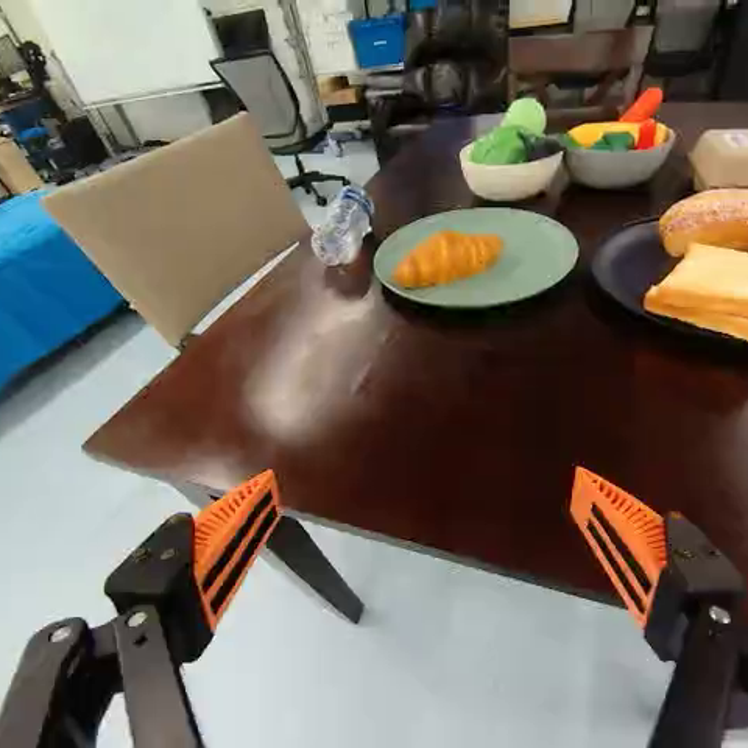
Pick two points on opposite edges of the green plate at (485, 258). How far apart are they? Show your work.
True span ≈ 25.3 cm
Endpoints: (374, 258), (577, 258)
Apparent span = 577 − 374 = 203 px
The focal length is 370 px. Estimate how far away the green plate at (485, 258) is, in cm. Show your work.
Distance = focal length × true span / apparent span = 370 × 25.3 / 203 = 46.1 cm
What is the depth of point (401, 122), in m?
2.436
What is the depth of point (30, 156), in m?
4.173
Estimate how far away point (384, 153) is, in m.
2.379
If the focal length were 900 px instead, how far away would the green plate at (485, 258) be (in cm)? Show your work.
Distance = focal length × true span / apparent span = 900 × 25.3 / 203 = 112.2 cm
